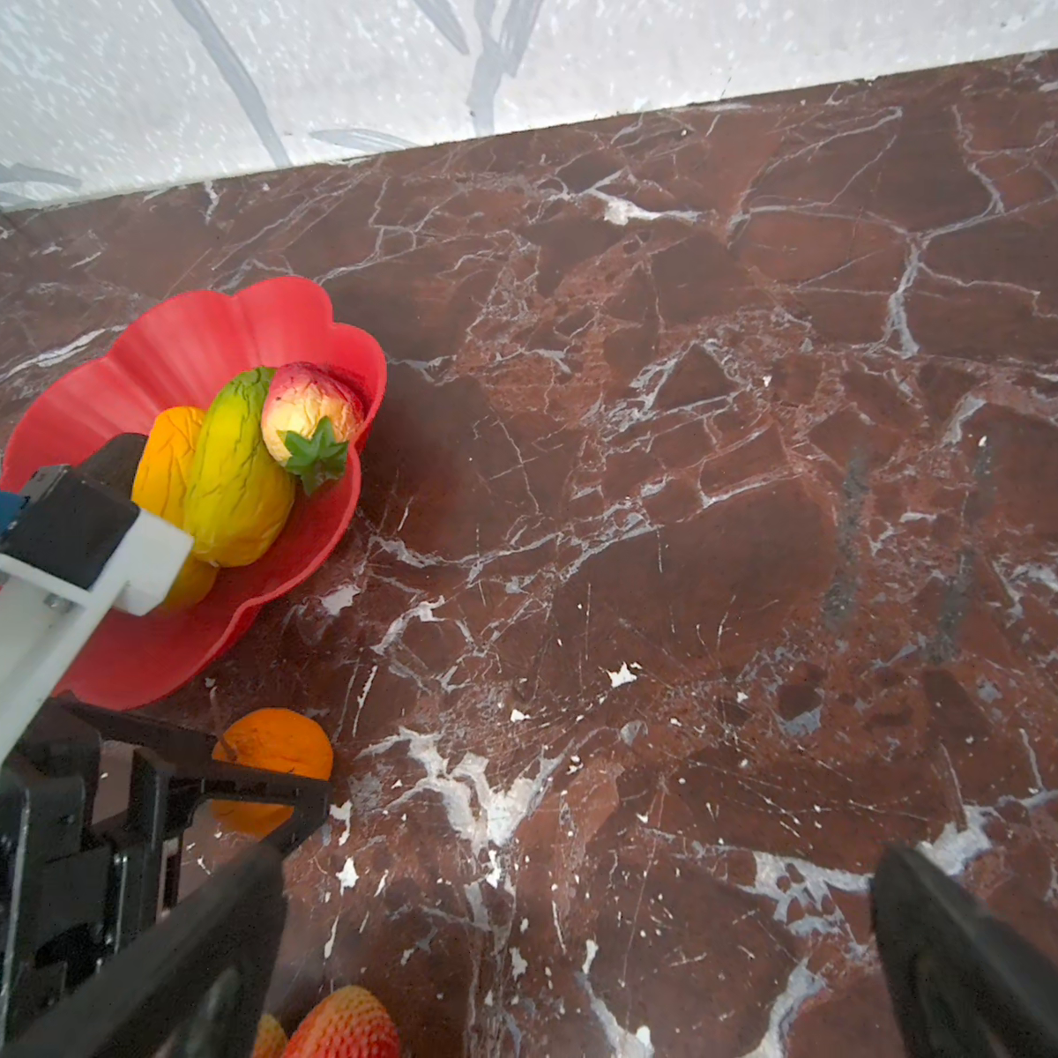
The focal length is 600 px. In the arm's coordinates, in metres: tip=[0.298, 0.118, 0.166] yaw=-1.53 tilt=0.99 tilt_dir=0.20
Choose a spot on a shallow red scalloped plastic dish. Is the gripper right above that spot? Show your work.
Shallow red scalloped plastic dish: at (208, 336)
Where the gripper would land: (663, 879)
Error right in the image ≈ -0.255 m
Error up in the image ≈ 0.279 m
Image right, in the arm's axes = (cos(yaw), sin(yaw)) = (cos(-1.53), sin(-1.53)) = (0.041, -0.999)
Image up, in the arm's axes = (-sin(yaw), cos(yaw)) = (0.999, 0.041)
Move = error right × image right + error up × image up = -0.255 × (0.041, -0.999) + 0.279 × (0.999, 0.041) = (0.268, 0.266) m
Goal = tip + move = (0.298, 0.118) + (0.268, 0.266) = (0.566, 0.384) m
Distance to move = √(0.268² + 0.266²) = 0.378 m
Lined up (within 0.02 m)? 0.378 ≥ 0.02, so no
